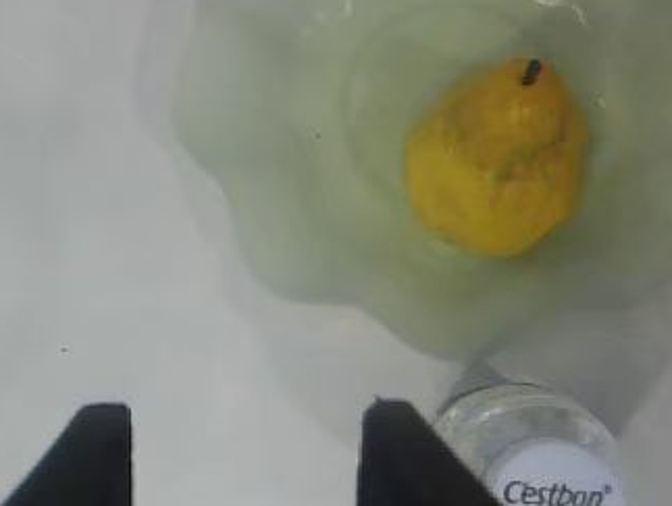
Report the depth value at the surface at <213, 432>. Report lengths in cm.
43.3 centimetres.
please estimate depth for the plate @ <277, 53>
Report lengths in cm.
43.8 centimetres.
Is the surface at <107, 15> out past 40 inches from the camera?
No.
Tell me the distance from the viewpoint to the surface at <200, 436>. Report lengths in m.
0.434 metres.
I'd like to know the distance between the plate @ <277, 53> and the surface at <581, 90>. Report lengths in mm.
128 millimetres.
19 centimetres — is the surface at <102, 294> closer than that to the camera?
No.
